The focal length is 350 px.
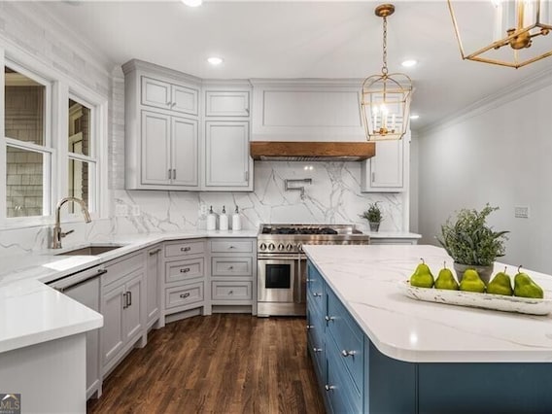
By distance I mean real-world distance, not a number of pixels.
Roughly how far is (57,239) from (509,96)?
4771 mm

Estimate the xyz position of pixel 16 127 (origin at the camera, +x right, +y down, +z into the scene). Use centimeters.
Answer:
(-173, -53, 228)

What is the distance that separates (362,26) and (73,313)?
8.79 feet

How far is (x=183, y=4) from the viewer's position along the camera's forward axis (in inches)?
93.6

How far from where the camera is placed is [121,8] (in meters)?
2.42

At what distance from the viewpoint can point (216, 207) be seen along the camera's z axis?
13.7ft

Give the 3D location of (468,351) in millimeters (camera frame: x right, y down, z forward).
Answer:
(465, 348, 843)

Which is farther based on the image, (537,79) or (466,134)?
(466,134)

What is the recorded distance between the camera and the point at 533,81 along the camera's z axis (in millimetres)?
3653

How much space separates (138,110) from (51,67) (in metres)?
0.94

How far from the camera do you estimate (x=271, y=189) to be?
13.9ft

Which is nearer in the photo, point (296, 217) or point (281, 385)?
point (281, 385)

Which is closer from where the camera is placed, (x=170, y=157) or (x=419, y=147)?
(x=170, y=157)

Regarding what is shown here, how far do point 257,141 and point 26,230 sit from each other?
225cm

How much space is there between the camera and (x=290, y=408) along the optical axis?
202 cm

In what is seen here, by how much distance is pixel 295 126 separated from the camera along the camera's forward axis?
12.5 feet

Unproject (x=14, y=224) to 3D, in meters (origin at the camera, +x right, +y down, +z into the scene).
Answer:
(-1.68, 0.11, 2.19)

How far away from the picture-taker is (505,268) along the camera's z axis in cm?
172

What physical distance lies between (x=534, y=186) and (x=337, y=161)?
6.81 ft

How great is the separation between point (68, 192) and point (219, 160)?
61.4 inches

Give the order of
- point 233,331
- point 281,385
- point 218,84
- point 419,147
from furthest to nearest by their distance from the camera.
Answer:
point 419,147, point 218,84, point 233,331, point 281,385

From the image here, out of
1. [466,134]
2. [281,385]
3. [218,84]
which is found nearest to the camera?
[281,385]

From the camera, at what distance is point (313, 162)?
13.9ft
